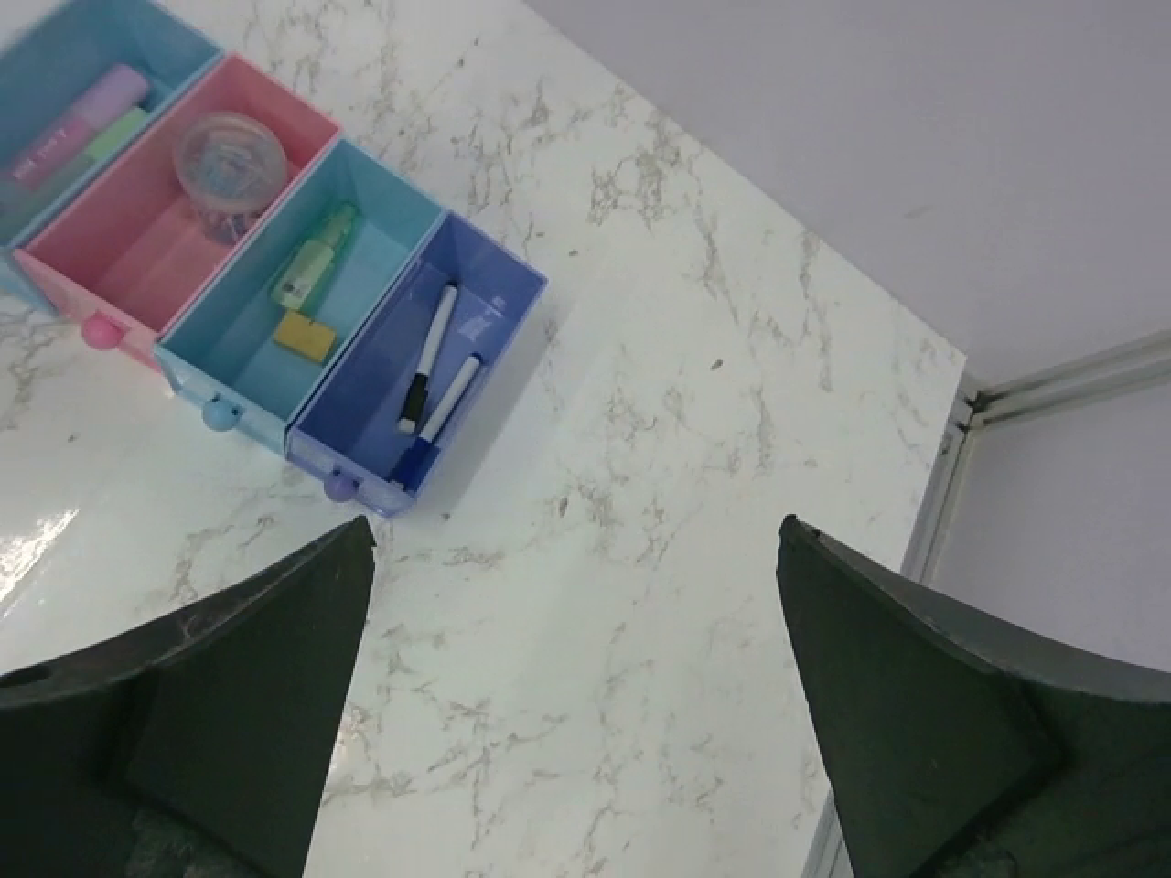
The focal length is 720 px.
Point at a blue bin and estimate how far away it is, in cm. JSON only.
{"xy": [352, 467], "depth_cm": 37.3}
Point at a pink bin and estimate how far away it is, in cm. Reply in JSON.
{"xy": [123, 260], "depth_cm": 41.9}
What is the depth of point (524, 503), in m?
0.48
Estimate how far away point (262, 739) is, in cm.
9.9
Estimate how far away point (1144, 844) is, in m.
0.06
